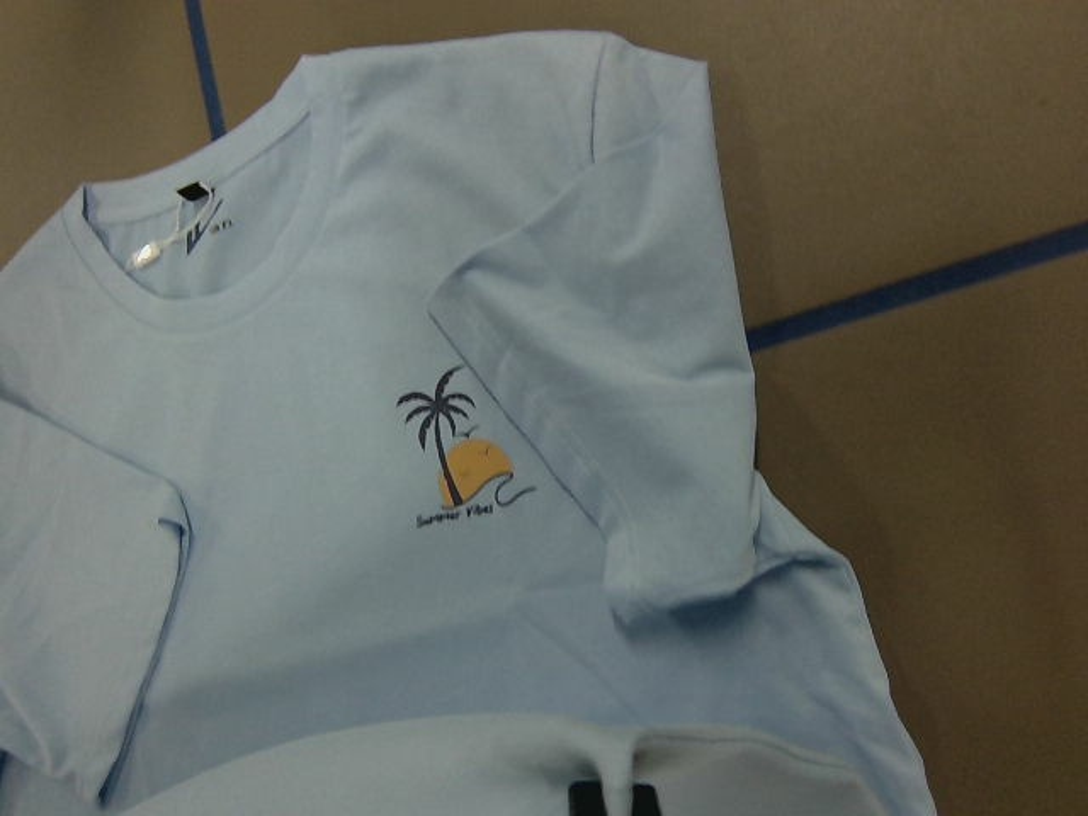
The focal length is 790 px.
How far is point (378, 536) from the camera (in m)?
0.370
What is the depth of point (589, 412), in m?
0.341
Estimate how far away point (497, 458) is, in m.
0.353
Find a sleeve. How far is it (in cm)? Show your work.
Pixel: (595, 318)
Edge pixels: (461, 353), (738, 311)
Span in the image = sqrt((738 - 461)^2 + (353 - 311)^2) = 280 px
Physical span: about 12.5 cm
Distance = focal length * physical span / span in the image = 790 * 12.5 / 280 = 35.3 cm
